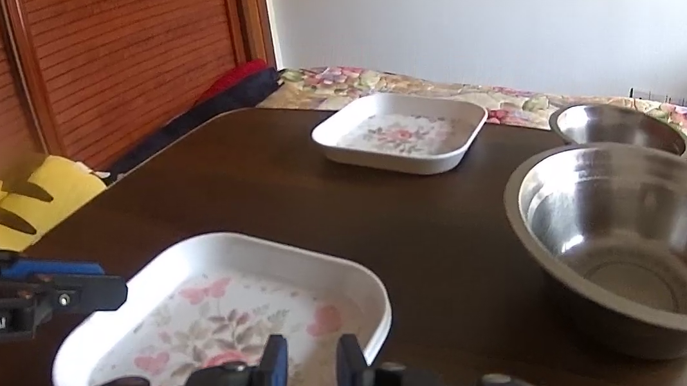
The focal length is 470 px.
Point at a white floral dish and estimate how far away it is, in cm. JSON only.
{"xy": [414, 135], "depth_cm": 41.9}
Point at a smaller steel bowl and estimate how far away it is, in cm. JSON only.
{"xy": [579, 123], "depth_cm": 37.2}
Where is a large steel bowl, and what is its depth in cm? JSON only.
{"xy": [657, 257], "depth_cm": 24.1}
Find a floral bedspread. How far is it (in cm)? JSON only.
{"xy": [321, 89], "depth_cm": 129.6}
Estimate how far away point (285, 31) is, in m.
2.186
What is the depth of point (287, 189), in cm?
35.3
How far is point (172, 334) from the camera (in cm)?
24.4
